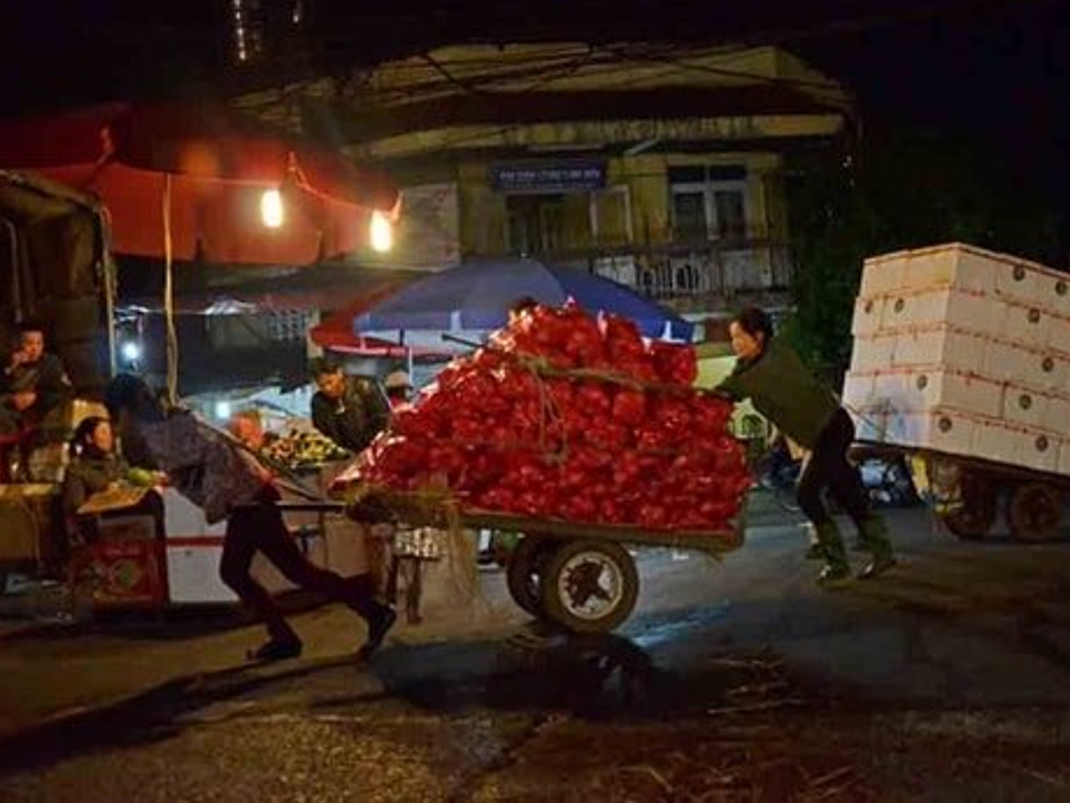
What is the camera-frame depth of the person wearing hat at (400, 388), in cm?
1320.3
